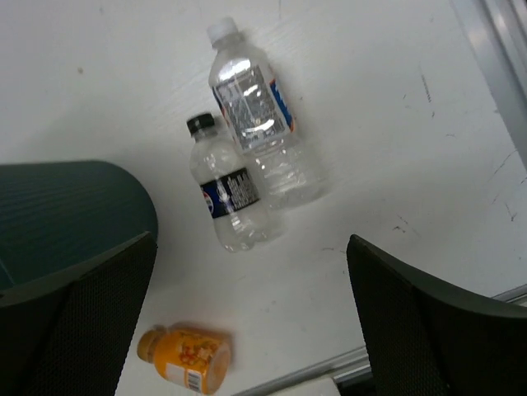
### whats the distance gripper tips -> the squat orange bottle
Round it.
31 cm

